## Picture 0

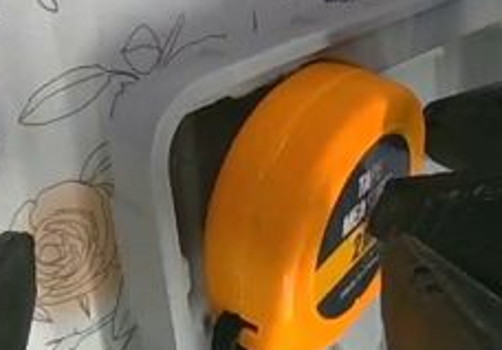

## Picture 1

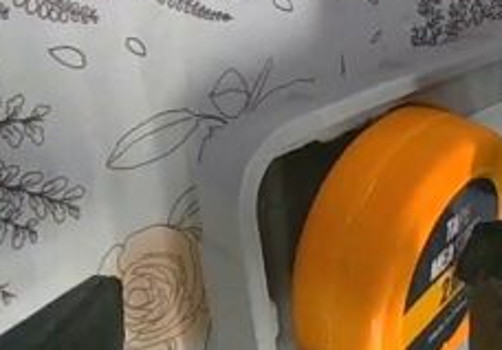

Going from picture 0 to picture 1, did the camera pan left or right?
left
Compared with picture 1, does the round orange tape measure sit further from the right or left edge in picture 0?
right
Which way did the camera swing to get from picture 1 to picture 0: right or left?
right
